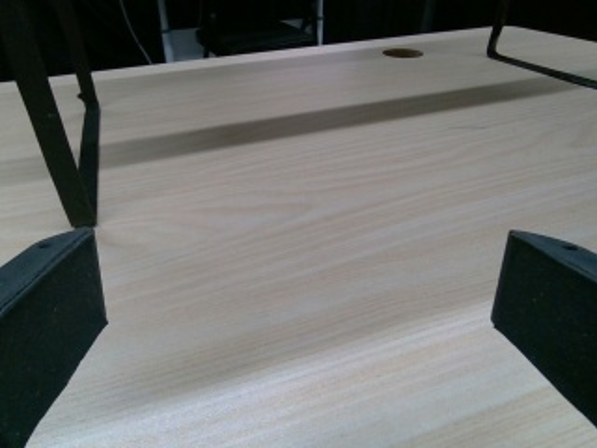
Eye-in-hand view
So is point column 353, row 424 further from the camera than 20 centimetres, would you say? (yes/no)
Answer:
no
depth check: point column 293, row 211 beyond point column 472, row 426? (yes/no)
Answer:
yes
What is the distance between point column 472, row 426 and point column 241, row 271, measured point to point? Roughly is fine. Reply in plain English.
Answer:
From point column 472, row 426 to point column 241, row 271 it is 10 centimetres.
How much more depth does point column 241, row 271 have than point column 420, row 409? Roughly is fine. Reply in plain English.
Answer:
From the viewpoint, point column 241, row 271 is farther than point column 420, row 409 by approximately 5 centimetres.
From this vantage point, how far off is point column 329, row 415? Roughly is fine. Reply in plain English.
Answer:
From the lens, point column 329, row 415 is about 13 centimetres away.
